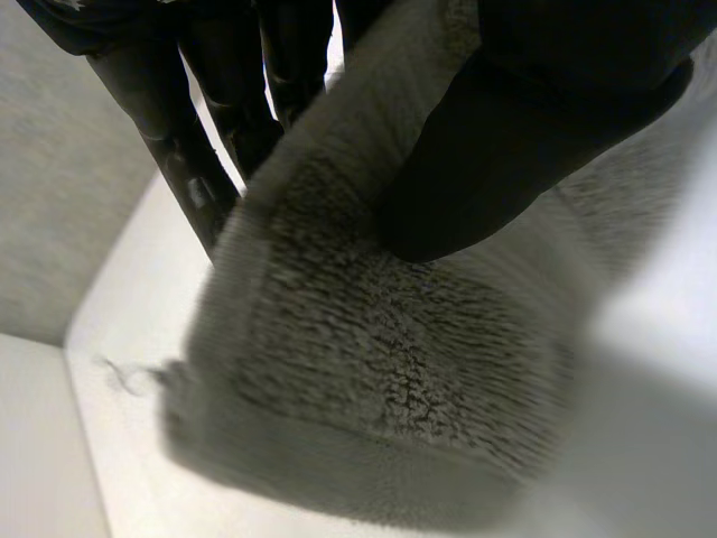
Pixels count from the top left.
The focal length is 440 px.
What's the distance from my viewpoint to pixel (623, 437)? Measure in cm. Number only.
18.9
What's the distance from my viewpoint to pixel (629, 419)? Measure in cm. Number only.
19.0
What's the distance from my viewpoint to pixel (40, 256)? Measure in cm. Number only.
63.6
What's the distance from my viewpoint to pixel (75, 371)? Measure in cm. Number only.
59.5
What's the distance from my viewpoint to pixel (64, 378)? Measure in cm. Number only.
59.3
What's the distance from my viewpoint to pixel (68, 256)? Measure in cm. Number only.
65.8
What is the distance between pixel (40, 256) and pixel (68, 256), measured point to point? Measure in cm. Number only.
3.4
